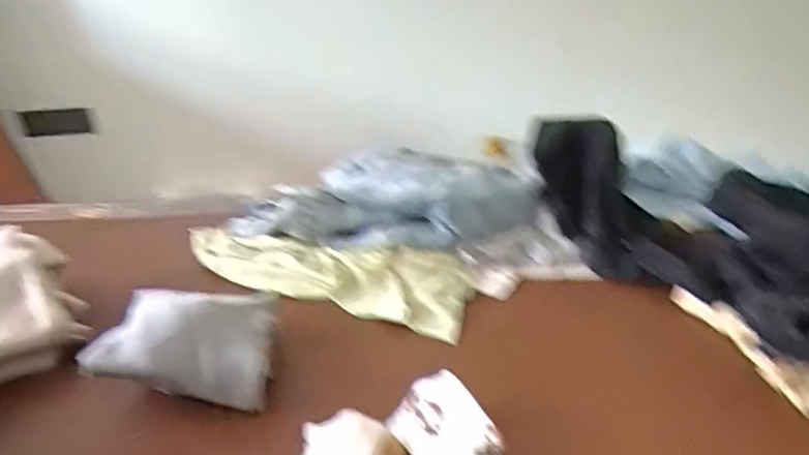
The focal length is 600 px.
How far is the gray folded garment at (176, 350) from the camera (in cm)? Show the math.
Opposite edges: (75, 356), (270, 375)
Real size ≈ 21.3 cm
Apparent size = √((270 − 75)² + (375 − 356)²) = 196 px
Depth = focal length × real size / apparent size = 600 × 21.3 / 196 = 65.2 cm
